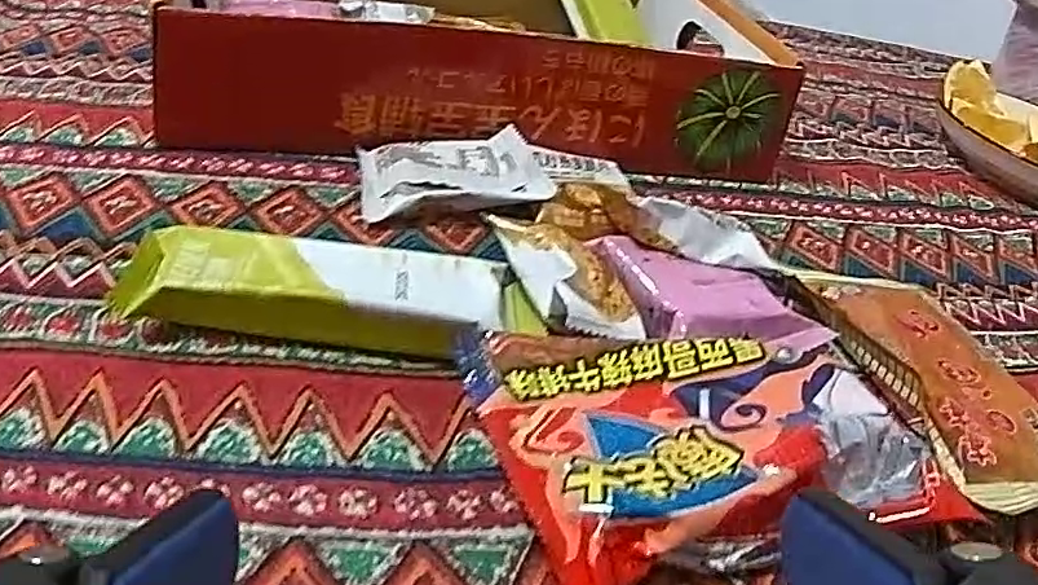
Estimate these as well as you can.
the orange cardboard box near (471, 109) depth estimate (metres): 0.46
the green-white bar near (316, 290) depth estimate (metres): 0.32
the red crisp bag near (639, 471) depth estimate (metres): 0.26
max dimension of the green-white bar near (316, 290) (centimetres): 13
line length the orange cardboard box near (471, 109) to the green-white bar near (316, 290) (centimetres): 17
